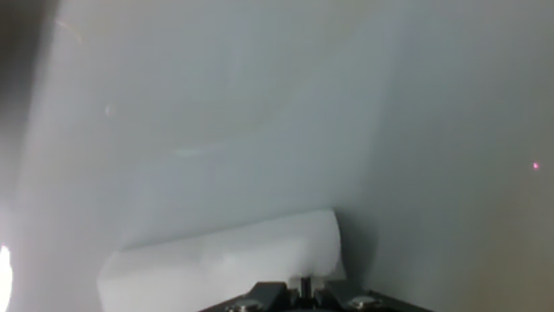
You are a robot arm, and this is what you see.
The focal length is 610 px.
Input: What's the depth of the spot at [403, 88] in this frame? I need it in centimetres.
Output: 26.7 centimetres
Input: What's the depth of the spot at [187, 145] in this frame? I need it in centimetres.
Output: 27.4 centimetres
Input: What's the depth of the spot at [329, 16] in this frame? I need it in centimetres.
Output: 26.1 centimetres
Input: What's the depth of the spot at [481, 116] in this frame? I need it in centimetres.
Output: 26.9 centimetres
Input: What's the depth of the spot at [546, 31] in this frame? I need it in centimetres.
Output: 26.1 centimetres
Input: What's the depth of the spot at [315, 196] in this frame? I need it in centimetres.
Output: 27.8 centimetres
